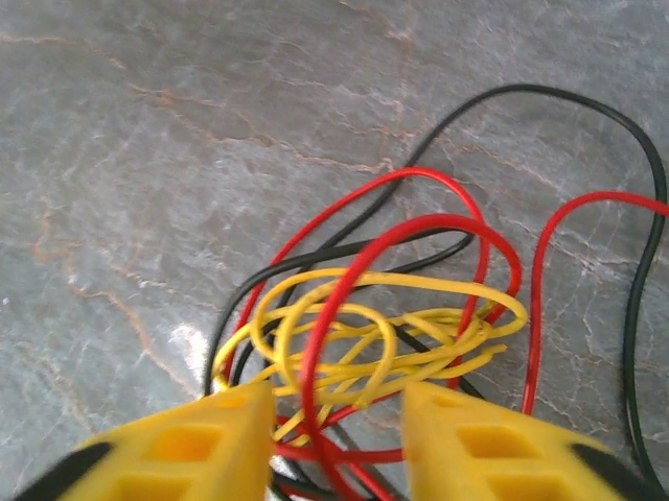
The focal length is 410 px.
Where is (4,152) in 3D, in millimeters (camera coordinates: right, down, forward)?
(-187, -53, 226)

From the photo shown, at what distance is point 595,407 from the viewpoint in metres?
0.136

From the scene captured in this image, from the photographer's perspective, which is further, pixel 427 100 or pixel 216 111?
pixel 216 111

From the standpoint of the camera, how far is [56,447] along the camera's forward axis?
17.4 centimetres

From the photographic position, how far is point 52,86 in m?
0.231

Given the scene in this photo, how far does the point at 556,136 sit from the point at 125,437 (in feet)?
0.567

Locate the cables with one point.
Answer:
[376, 334]

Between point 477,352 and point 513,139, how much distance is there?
0.087 meters

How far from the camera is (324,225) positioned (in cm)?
17.4

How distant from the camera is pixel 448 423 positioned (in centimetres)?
7.1

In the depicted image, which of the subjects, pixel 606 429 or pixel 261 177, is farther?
pixel 261 177

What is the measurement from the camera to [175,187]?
0.195 m

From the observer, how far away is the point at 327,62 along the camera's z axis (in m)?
0.195

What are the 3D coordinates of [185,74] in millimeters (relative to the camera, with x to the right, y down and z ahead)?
(-80, -90, 212)

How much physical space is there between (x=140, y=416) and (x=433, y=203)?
5.93 inches

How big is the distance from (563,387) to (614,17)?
153 millimetres

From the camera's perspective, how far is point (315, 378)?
0.234 ft
